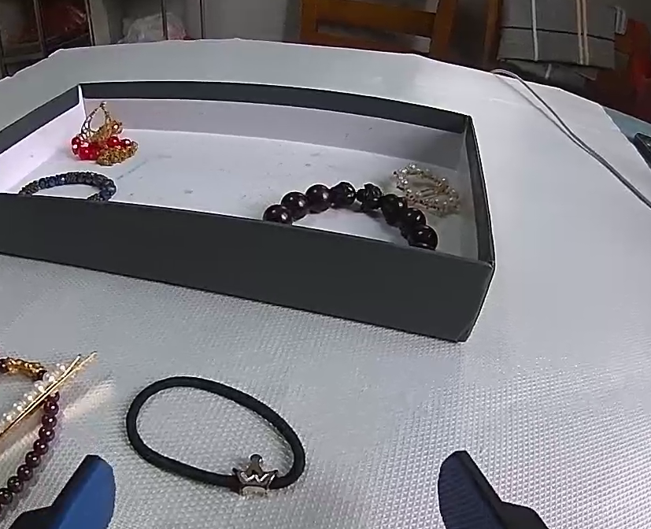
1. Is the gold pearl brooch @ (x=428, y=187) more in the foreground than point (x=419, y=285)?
No.
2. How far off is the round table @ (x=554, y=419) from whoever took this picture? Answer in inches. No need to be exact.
6in.
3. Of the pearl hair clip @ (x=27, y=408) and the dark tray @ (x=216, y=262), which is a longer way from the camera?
The dark tray.
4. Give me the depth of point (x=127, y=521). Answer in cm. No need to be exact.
12cm.
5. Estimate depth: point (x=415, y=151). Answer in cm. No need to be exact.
32cm.
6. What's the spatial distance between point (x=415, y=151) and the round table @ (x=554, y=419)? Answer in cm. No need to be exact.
20cm.
